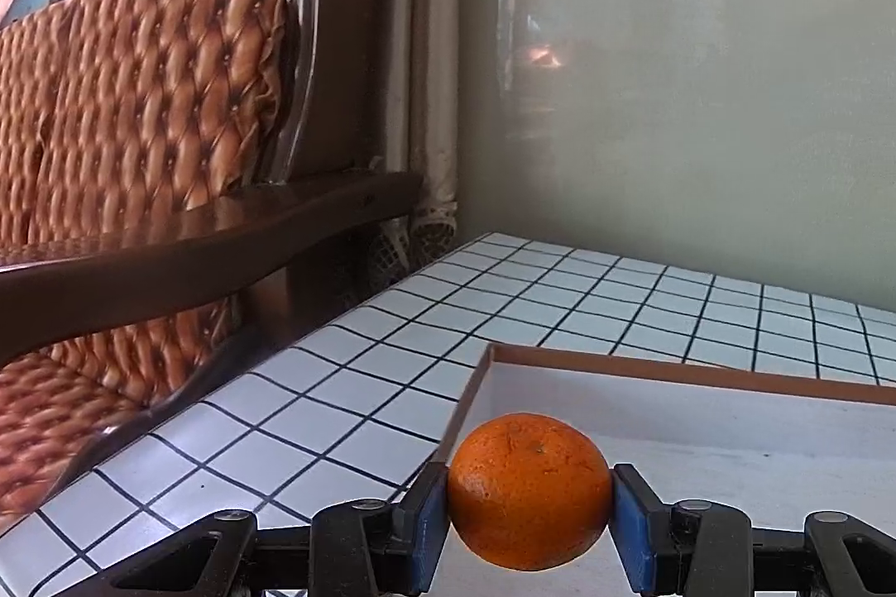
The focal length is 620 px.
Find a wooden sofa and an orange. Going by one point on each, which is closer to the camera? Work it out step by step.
Wooden sofa: at (117, 106), depth ≈ 57.5 cm
Orange: at (529, 489), depth ≈ 12.9 cm
Depths: 12.9 < 57.5
Closer: orange
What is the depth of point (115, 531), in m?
0.218
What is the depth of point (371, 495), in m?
0.266
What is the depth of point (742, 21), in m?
0.526
